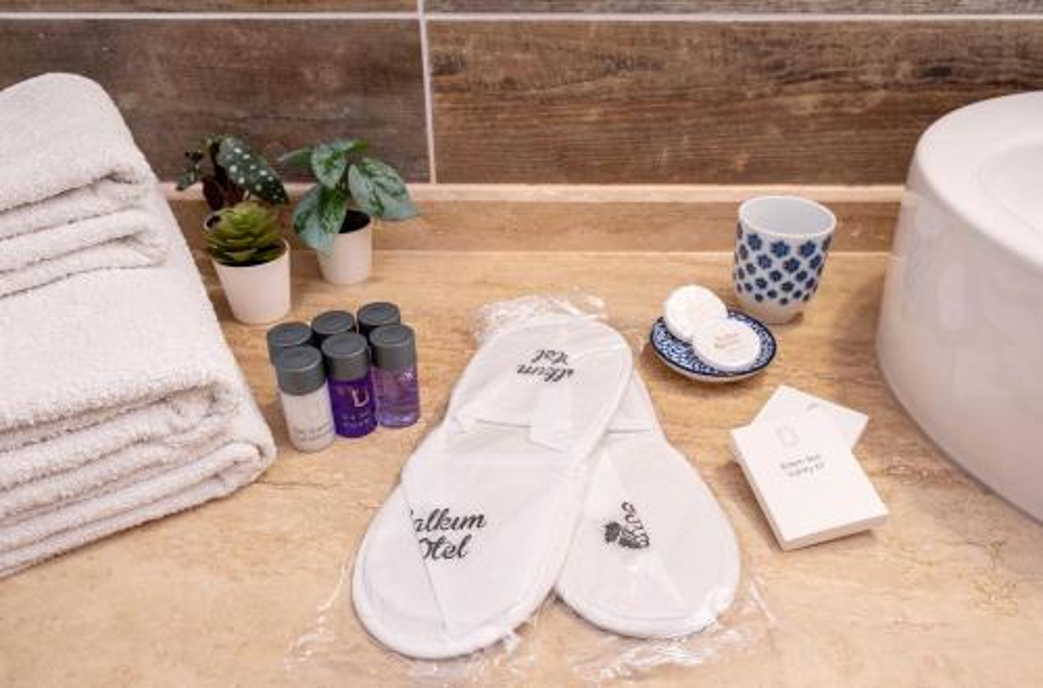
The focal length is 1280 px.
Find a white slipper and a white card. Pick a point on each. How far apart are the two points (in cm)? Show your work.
White slipper: pixel (491, 493), depth ≈ 84.2 cm
White card: pixel (806, 478), depth ≈ 83.8 cm
Difference in the image plane ≈ 20.6 cm
Depth difference = 84.2 − 83.8 = 0.4 cm
Distance = √(difference in the image plane² + depth difference²) = √(20.6² + 0.4²) = 20.6 cm
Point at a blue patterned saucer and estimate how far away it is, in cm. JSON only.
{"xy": [704, 370], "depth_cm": 95.1}
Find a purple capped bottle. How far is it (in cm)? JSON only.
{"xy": [351, 384], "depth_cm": 88.3}
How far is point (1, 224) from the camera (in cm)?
83.5
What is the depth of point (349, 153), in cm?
103.1
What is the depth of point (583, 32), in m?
1.030
